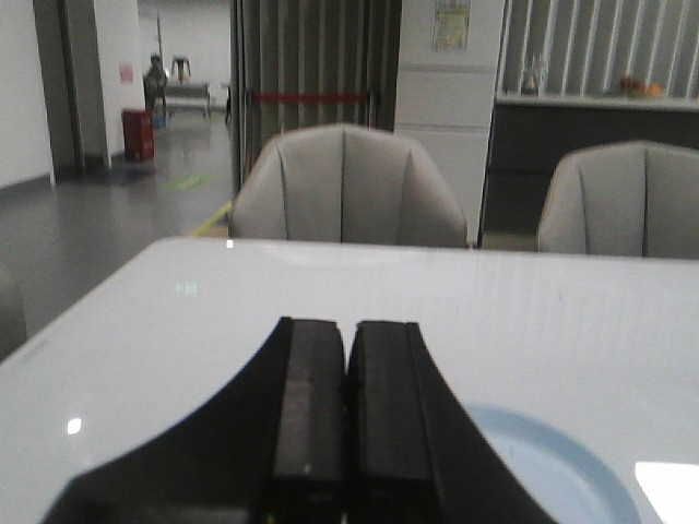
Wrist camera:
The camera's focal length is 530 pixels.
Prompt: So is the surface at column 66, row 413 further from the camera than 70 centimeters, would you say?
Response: No.

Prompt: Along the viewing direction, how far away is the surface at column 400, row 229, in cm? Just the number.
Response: 117.4

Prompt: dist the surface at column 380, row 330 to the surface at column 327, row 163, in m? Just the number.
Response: 1.106

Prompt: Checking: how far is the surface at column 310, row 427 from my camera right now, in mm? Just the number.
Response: 81

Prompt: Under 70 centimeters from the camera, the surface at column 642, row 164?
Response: No.

